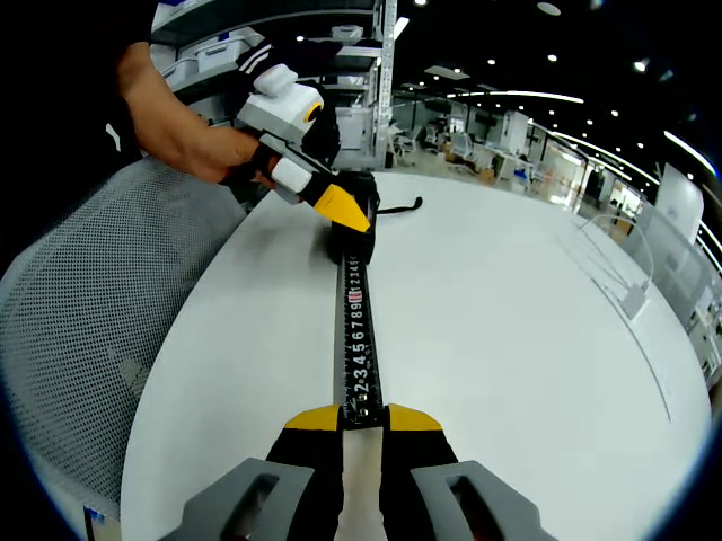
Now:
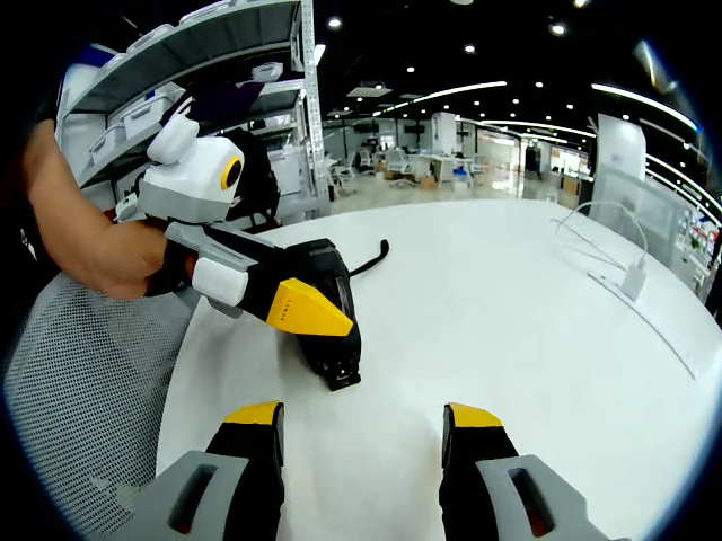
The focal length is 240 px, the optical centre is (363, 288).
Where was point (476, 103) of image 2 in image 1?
[551, 112]
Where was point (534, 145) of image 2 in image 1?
[599, 172]
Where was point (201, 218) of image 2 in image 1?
[285, 136]
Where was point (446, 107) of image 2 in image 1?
[520, 108]
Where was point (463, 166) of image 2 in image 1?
[525, 169]
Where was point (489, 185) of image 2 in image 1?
[546, 196]
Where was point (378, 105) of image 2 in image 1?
[454, 88]
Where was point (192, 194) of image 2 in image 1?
[284, 119]
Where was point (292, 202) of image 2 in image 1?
[350, 157]
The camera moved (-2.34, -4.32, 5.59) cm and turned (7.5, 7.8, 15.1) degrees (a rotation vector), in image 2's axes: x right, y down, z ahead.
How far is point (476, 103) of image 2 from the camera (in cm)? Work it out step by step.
Same point in image 1: (551, 112)
Lens distortion: too large to triangulate
Depth by eye ≈ 371.6 cm
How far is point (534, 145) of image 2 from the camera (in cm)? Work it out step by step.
Same point in image 1: (599, 172)
Lens distortion: too large to triangulate
Depth by eye ≈ 384.0 cm
